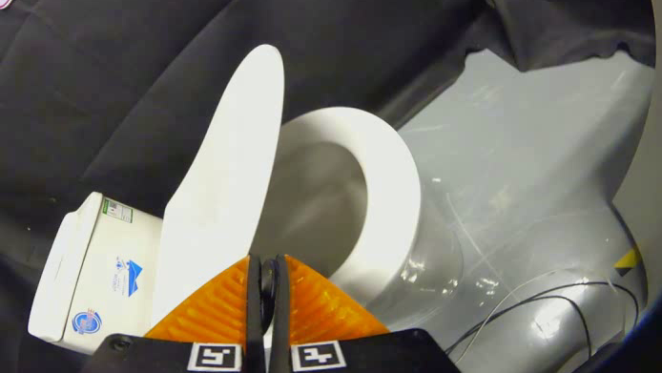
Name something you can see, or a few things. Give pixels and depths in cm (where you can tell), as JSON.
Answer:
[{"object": "white toilet lid", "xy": [226, 181]}, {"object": "tank", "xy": [93, 281], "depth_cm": 36.4}, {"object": "seat ring", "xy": [388, 191]}]

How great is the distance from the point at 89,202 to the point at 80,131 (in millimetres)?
281

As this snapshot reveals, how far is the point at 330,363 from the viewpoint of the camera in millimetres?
71

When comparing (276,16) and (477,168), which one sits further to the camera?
(477,168)

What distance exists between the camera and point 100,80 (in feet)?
1.74

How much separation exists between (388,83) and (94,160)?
0.86 m

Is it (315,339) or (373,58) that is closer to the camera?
(315,339)

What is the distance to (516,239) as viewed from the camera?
562mm

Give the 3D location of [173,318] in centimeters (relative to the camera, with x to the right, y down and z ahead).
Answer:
(-4.9, 5.4, 8.7)

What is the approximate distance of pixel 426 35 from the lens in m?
0.77

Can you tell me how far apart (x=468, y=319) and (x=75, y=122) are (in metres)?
1.04

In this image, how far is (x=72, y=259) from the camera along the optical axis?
1.214ft

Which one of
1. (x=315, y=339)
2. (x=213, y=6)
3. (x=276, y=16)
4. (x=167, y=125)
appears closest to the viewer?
(x=315, y=339)

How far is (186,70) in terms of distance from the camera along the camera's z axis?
23.61 inches

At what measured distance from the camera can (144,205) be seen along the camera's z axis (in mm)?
820

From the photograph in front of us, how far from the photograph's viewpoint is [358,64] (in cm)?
75.5

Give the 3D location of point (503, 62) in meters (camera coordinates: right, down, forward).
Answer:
(0.521, -0.370, 0.740)

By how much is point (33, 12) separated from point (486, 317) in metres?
1.23
